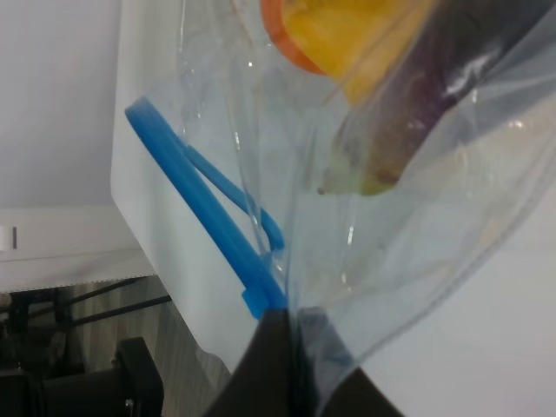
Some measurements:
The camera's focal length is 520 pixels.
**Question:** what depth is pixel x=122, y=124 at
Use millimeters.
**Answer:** 759 mm

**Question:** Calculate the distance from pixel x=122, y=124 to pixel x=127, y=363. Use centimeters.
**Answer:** 34.4 cm

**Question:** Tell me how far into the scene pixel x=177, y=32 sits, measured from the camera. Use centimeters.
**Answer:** 56.2 cm

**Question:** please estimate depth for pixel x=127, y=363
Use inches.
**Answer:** 23.3 in

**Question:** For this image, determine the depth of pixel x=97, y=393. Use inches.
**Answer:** 21.8 in

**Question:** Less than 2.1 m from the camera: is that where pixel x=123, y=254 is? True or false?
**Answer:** true

